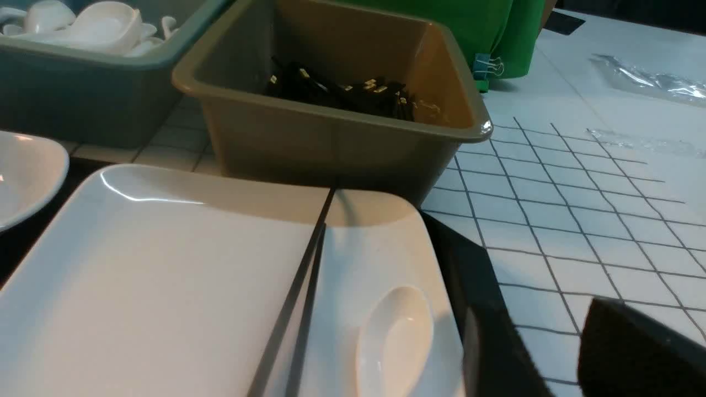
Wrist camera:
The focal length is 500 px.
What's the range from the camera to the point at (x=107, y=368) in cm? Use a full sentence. The point at (x=107, y=368) appears at a camera distance of 25.0 centimeters.
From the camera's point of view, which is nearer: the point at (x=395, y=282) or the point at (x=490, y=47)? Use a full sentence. Comparing the point at (x=395, y=282) and the point at (x=490, y=47), the smaller distance from the camera belongs to the point at (x=395, y=282).
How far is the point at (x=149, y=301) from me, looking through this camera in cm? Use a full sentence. In camera coordinates, the point at (x=149, y=301) has a depth of 28.8 centimeters.
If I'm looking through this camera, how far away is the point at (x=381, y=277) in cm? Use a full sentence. From where the picture was taken, the point at (x=381, y=277) is about 33.4 centimeters away.
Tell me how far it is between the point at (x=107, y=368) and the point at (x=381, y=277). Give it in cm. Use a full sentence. A string stretched from the point at (x=107, y=368) to the point at (x=381, y=277) would measure 16.6 centimeters.
